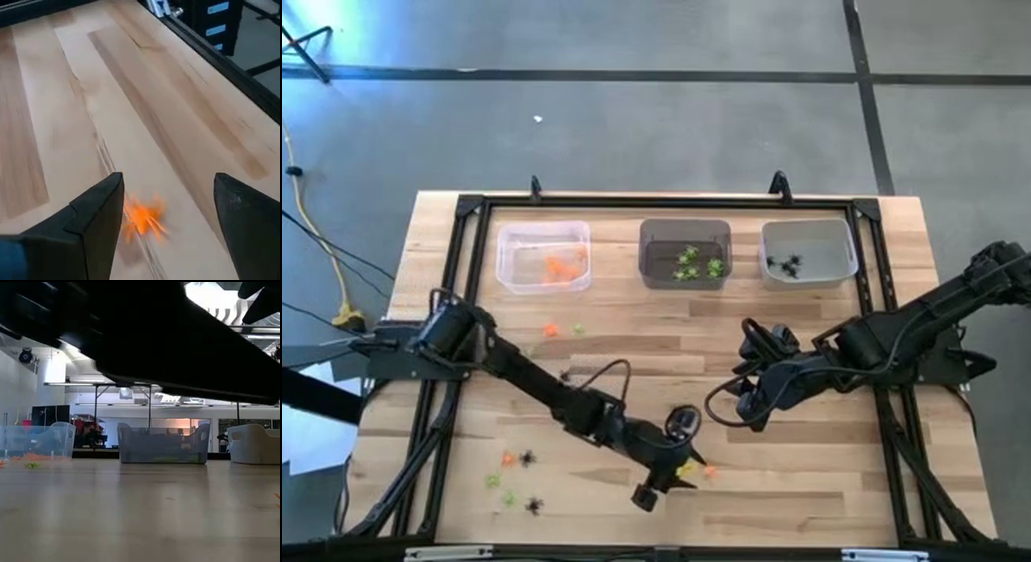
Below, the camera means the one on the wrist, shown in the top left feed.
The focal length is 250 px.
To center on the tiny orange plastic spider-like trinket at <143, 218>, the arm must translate left.
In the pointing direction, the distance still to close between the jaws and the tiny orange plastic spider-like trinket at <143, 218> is 0.040 m.
